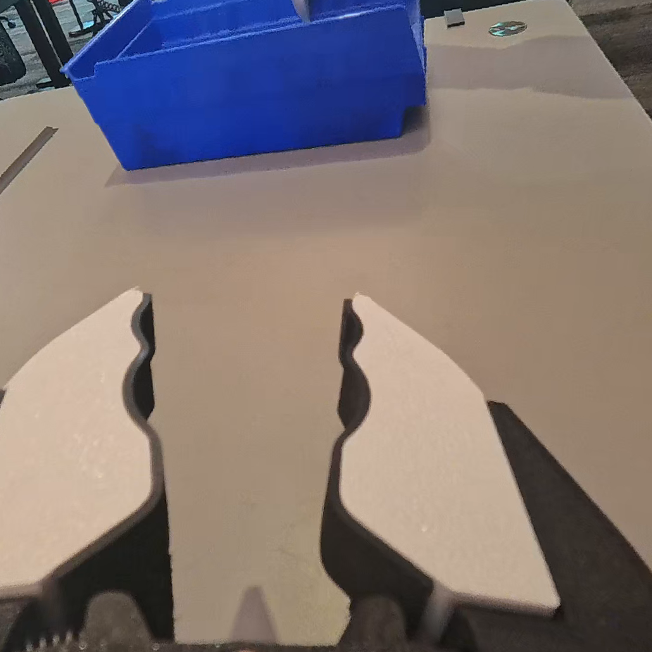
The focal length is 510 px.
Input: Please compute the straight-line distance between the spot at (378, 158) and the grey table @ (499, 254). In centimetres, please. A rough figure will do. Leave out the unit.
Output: 15
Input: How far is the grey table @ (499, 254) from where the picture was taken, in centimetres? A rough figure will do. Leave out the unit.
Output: 33
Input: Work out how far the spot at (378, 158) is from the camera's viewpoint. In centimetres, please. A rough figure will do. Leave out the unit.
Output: 43
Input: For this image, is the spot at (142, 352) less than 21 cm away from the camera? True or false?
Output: true
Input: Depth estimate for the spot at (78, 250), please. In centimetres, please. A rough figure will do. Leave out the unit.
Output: 40
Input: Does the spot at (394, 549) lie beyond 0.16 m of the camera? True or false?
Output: false
